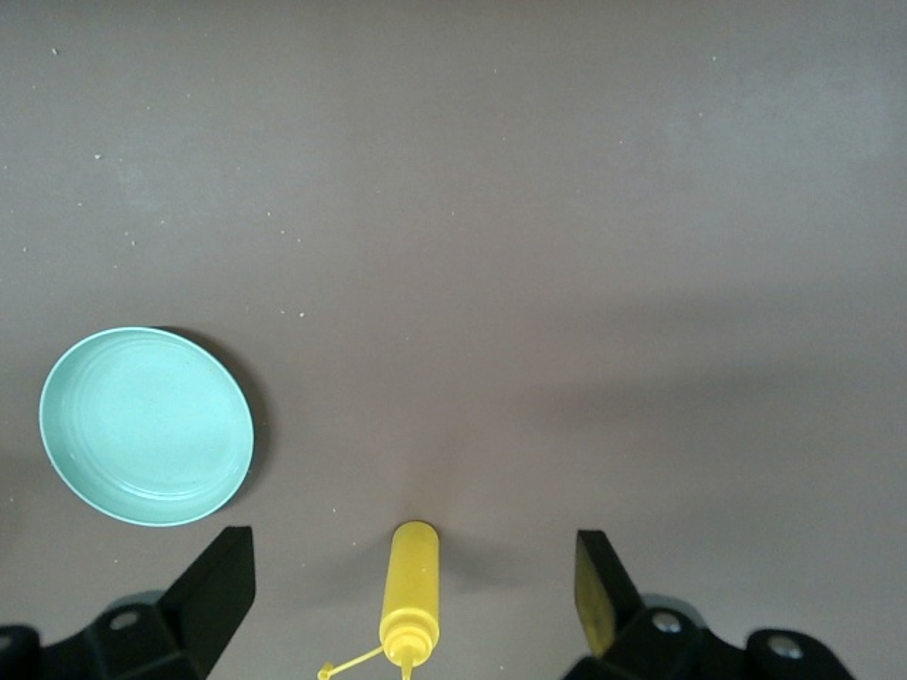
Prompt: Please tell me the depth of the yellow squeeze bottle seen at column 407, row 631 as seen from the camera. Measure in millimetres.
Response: 407 mm

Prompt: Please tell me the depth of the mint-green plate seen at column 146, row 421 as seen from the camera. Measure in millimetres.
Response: 532 mm

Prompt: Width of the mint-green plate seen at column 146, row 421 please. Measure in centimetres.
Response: 20.0 cm

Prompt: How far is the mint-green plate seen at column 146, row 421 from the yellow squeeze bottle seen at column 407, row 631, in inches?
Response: 12.8 in

